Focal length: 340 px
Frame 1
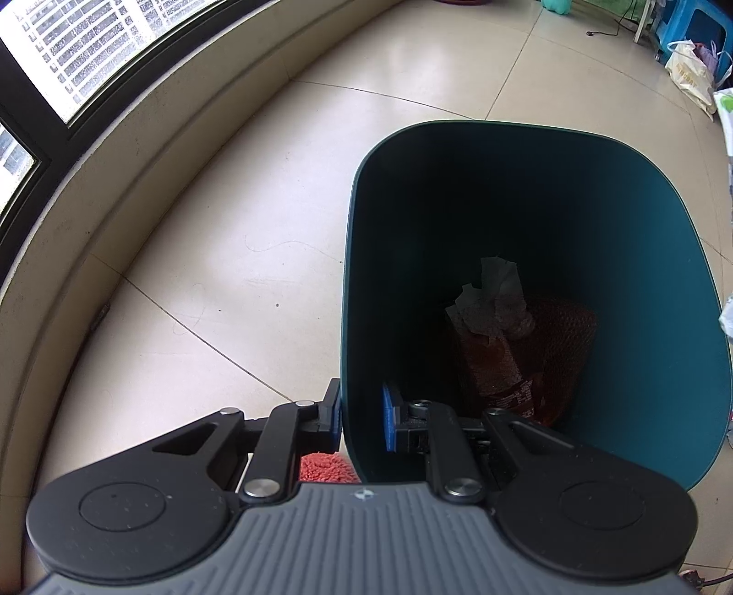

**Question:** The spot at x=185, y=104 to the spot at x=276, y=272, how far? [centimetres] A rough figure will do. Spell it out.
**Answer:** forty-four centimetres

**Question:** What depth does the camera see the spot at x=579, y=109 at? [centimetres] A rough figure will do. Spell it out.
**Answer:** fifty-nine centimetres

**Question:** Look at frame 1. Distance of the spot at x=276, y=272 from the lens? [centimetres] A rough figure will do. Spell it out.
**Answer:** fifty-two centimetres

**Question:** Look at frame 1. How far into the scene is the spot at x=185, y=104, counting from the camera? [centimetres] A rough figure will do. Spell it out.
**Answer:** fifty-four centimetres

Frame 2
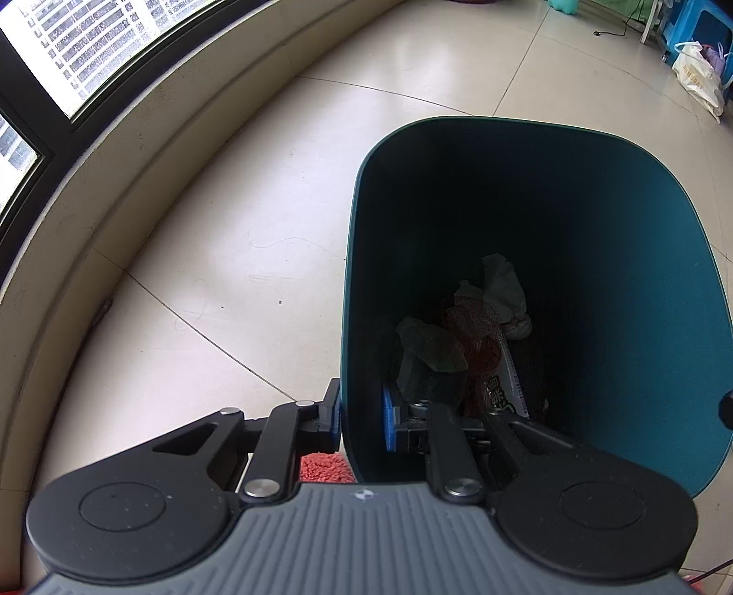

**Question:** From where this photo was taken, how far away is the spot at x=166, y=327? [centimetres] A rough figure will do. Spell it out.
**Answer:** fifty-one centimetres

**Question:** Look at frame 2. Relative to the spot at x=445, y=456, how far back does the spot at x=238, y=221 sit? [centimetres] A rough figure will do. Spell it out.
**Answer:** forty-nine centimetres

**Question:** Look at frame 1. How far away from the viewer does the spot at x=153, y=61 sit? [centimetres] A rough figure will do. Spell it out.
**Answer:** forty-four centimetres

